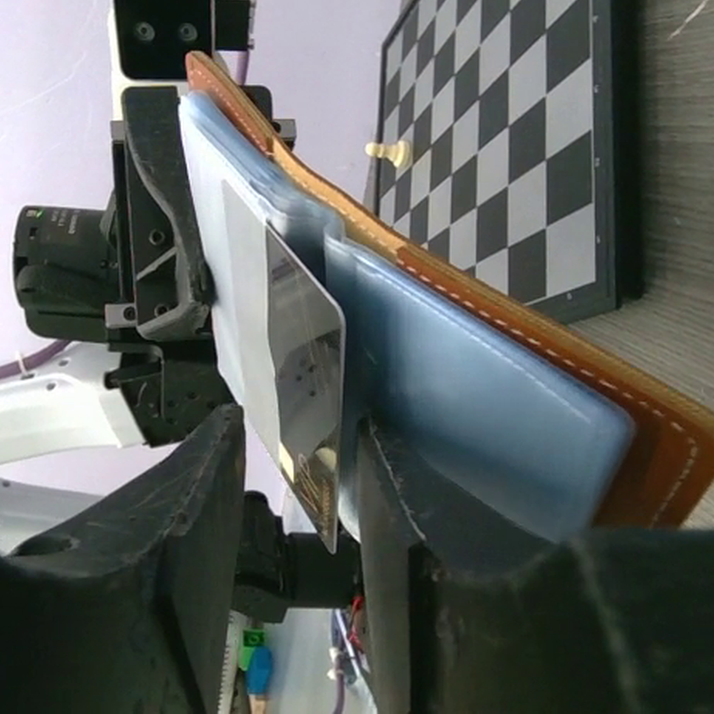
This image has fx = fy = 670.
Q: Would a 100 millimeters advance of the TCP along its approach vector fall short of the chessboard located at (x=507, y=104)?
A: yes
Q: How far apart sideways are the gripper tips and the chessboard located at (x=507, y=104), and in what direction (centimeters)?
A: right by 11.2
